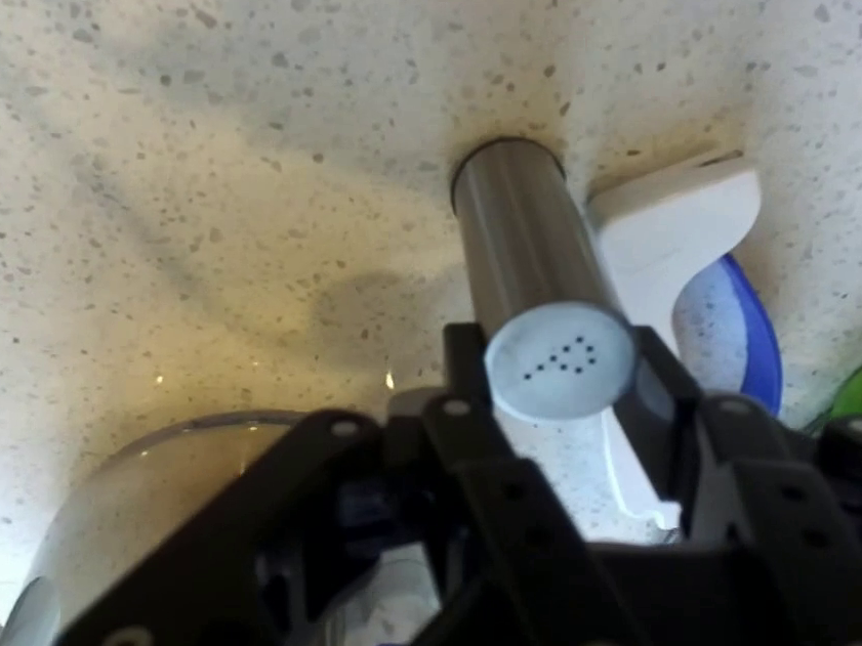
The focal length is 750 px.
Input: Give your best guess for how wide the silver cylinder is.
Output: 2.9 cm
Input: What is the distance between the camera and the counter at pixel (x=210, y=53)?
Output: 19.5 cm
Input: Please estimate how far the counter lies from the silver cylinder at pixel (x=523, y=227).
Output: 9.4 cm
